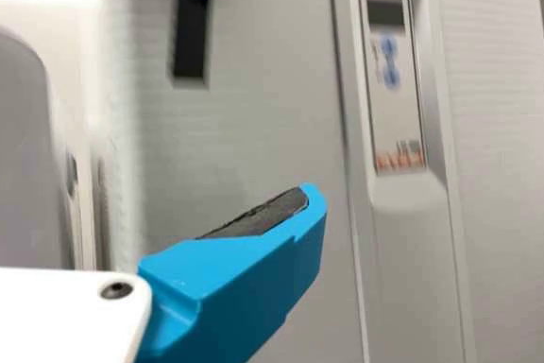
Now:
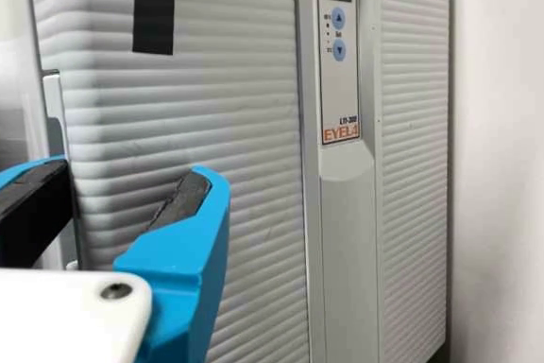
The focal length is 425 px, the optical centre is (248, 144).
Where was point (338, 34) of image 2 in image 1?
[390, 64]
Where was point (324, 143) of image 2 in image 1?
[378, 171]
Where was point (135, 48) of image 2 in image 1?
[174, 76]
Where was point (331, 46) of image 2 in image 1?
[382, 76]
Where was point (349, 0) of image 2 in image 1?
[402, 30]
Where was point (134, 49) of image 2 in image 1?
[173, 77]
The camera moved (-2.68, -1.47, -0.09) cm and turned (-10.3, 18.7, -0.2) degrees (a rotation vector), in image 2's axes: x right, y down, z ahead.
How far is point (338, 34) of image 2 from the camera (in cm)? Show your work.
In image 1: (390, 64)
Lens distortion: small
Corrected for the turn = (390, 64) rotated by (10.3, -18.7, 0.2) degrees = (250, -12)
Parallax in x = 250 - 338 = -88 px
Pixels from centre = 250 - 248 = 2 px
Depth = (focal length · move right - pixels from centre · move ahead) / parallax = (425 · (-2.68) - 2 · (-0.09)) / (-88) = (-1139 - (-0.18)) / (-88) = -1138.82 / (-88) = 12.9 cm
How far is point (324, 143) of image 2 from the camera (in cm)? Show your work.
In image 1: (378, 171)
Lens distortion: small
Corrected for the turn = (378, 171) rotated by (10.3, -18.7, 0.2) degrees = (235, 94)
Parallax in x = 235 - 324 = -89 px
Pixels from centre = 235 - 248 = -13 px
Depth = (focal length · move right - pixels from centre · move ahead) / parallax = (425 · (-2.68) - (-13) · (-0.09)) / (-89) = (-1139 - 1.17) / (-89) = -1140.17 / (-89) = 12.8 cm
